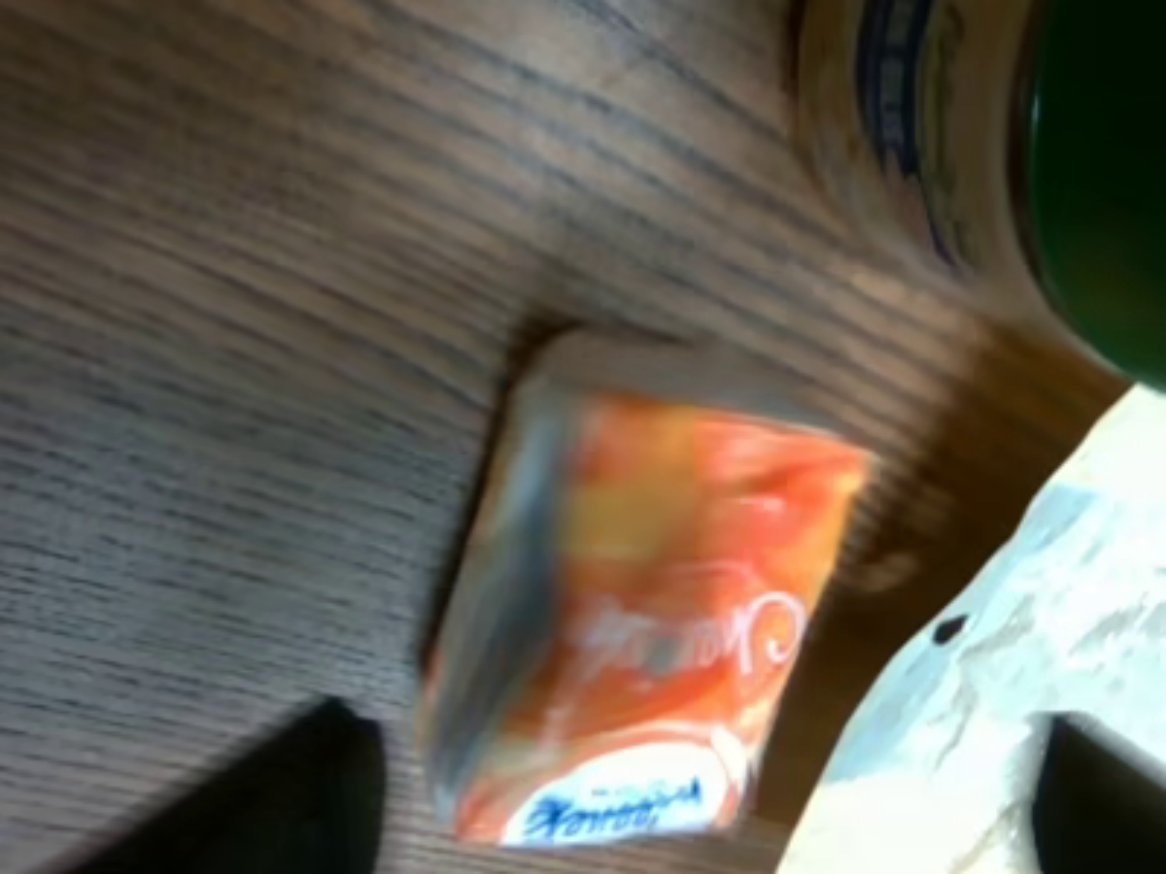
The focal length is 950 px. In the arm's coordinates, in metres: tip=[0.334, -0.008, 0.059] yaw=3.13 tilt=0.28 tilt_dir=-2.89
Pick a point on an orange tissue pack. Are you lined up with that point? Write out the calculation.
Orange tissue pack: at (671, 485)
Going straight down, the gripper lands at: (631, 609)
Offset right in the image ≈ 0.007 m
Offset up in the image ≈ 0.014 m
Image right, in the arm's axes = (cos(yaw), sin(yaw)) = (cos(3.13), sin(3.13)) = (-1.000, 0.012)
Image up, in the arm's axes = (-sin(yaw), cos(yaw)) = (-0.012, -1.000)
Move = offset right · image right + offset up · image up = 0.007 · (-1.000, 0.012) + 0.014 · (-0.012, -1.000) = (-0.007, -0.014) m
Goal = tip + move = (0.334, -0.008) + (-0.007, -0.014) = (0.327, -0.022) m
Distance to move = √((-0.007)² + (-0.014)²) = 0.016 m
Lined up (within 0.02 m)? 0.016 < 0.02, so yes
